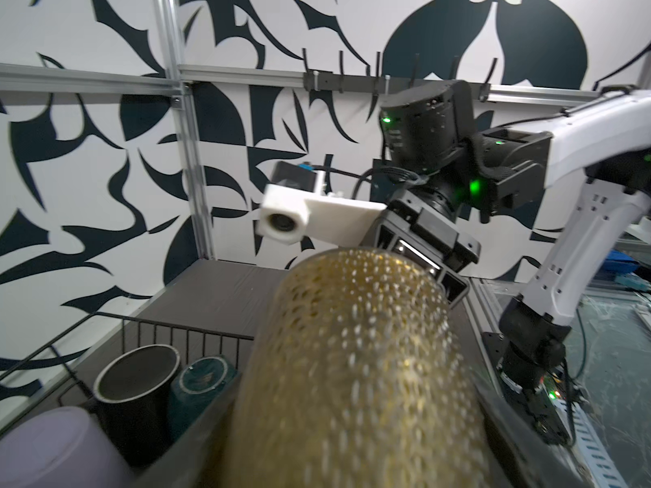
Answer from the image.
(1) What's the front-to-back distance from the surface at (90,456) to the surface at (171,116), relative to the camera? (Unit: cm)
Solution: The surface at (171,116) is farther by 45.9 cm.
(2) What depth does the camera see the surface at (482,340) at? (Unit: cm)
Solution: Its depth is about 55.0 cm.
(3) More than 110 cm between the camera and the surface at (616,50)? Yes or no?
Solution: no
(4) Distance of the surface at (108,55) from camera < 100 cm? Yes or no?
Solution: yes
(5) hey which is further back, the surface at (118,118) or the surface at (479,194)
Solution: The surface at (118,118), I'd say.
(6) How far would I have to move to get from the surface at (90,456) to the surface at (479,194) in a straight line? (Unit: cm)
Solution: Estimated: 40.0 cm.
